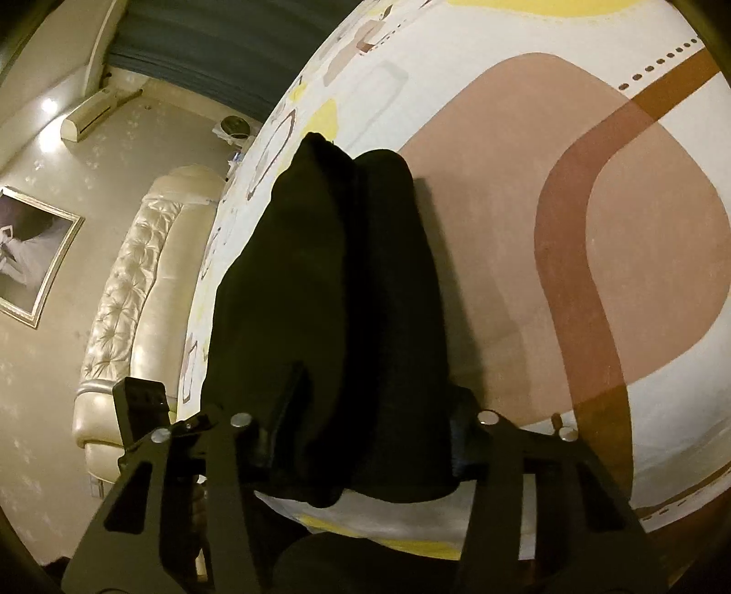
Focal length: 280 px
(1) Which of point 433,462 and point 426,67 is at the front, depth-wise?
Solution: point 433,462
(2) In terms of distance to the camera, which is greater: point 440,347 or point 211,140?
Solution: point 211,140
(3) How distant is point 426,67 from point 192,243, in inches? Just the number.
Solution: 64.5
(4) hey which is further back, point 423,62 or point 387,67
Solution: point 387,67
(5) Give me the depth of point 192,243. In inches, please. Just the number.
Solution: 56.5
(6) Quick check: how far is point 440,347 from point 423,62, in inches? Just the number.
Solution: 11.2
